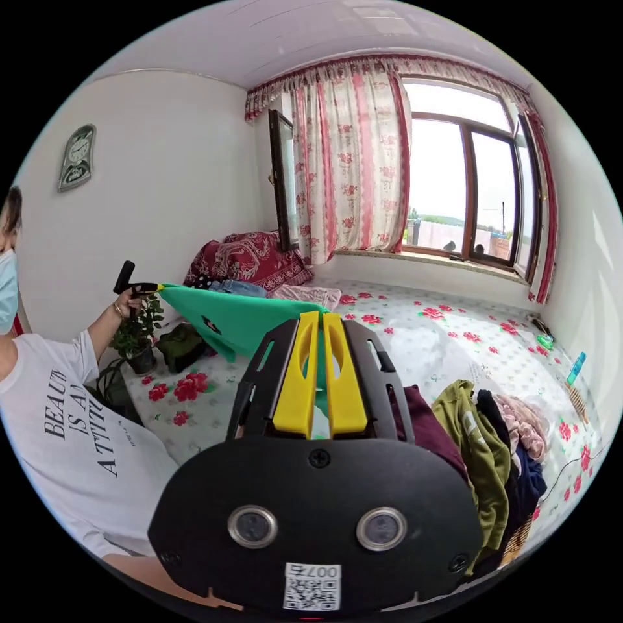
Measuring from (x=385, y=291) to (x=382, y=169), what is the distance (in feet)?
4.655

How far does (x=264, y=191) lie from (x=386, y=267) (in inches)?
79.83

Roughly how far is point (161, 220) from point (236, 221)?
1.011 metres

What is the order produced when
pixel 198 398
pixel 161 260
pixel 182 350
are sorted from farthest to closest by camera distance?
1. pixel 161 260
2. pixel 182 350
3. pixel 198 398

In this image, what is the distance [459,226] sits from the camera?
1.599m

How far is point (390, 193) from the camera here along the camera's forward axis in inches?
64.79

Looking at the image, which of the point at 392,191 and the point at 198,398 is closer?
the point at 198,398

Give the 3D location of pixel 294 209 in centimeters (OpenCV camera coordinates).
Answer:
(-22.1, -132.6, 200.0)

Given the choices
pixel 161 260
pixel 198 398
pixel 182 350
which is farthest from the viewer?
pixel 161 260

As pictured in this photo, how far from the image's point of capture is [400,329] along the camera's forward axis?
1382 mm

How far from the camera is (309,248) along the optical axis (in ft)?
7.137

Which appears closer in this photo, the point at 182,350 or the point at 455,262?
the point at 182,350

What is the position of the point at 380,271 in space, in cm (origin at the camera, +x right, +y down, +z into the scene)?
(82.2, -56.9, 208.5)

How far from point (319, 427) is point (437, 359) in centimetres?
88.2

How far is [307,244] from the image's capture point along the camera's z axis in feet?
7.079

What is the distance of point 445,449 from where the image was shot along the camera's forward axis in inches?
17.18

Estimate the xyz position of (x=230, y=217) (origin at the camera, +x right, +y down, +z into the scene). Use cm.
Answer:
(-107.5, -131.0, 200.9)

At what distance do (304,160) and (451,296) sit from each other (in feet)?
7.537

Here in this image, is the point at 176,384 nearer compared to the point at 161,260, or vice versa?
the point at 176,384

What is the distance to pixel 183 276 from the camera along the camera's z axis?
1713mm

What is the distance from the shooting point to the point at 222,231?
1989 mm

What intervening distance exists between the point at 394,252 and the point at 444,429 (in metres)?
1.941

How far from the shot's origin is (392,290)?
2059mm
